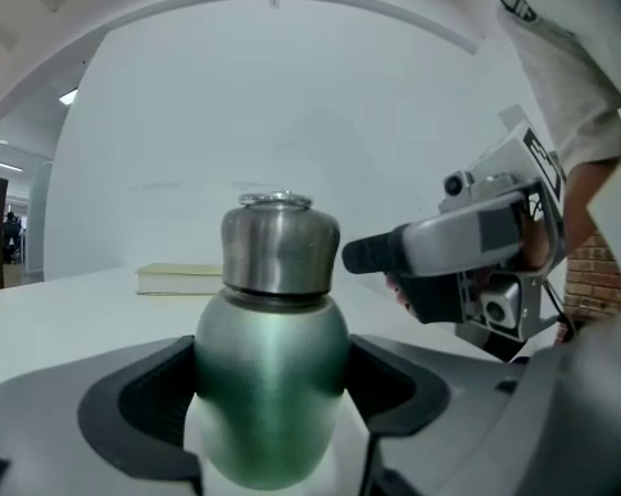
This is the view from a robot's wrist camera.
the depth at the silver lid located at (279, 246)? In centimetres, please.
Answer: 7.4 cm
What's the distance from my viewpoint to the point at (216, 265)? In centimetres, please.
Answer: 49.2 cm
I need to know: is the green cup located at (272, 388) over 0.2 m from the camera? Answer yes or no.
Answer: no
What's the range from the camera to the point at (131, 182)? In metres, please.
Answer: 0.473 m
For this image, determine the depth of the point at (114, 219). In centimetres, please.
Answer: 46.5 cm
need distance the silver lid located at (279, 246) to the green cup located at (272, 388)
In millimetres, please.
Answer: 57 mm
